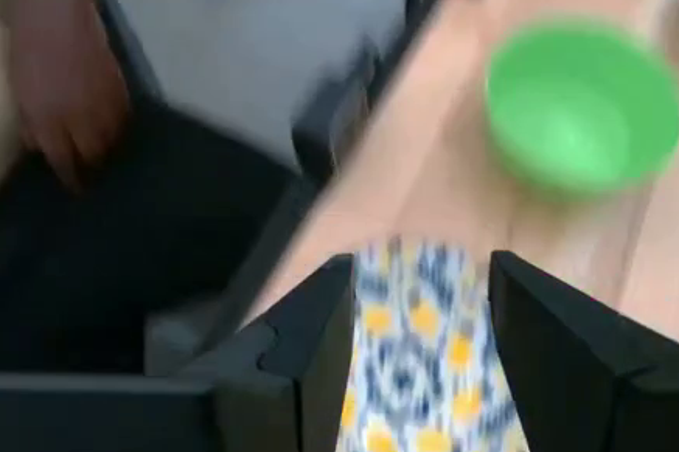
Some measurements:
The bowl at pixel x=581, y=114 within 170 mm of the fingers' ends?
no
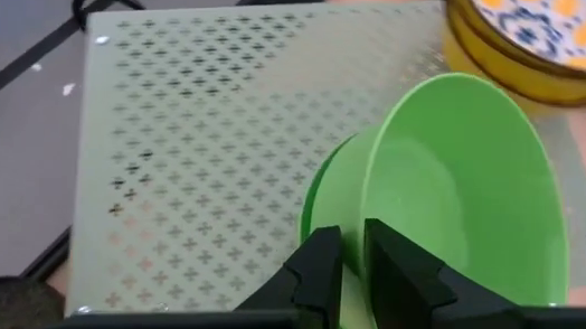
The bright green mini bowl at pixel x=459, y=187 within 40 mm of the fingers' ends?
no
